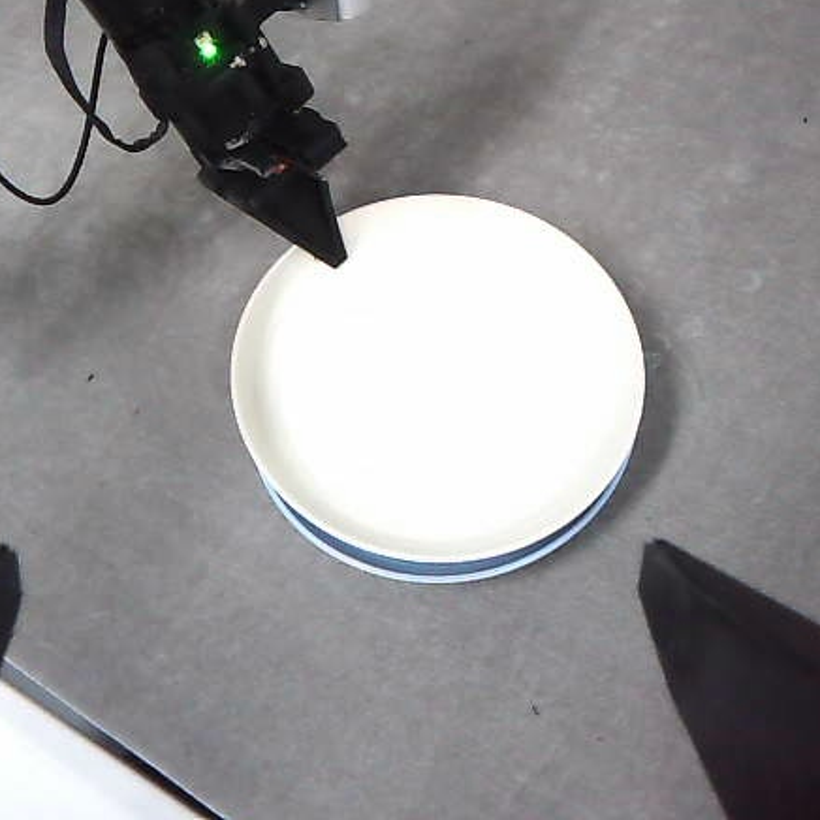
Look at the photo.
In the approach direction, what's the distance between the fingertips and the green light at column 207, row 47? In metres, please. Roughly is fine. 0.32 metres.
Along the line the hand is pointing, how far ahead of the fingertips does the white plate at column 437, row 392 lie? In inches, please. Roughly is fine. 12 inches.
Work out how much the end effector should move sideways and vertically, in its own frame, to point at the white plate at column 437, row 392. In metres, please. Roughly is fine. 0.06 metres to the right, 0.10 metres down.
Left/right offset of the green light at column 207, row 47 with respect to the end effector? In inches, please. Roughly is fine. 2 inches to the left.
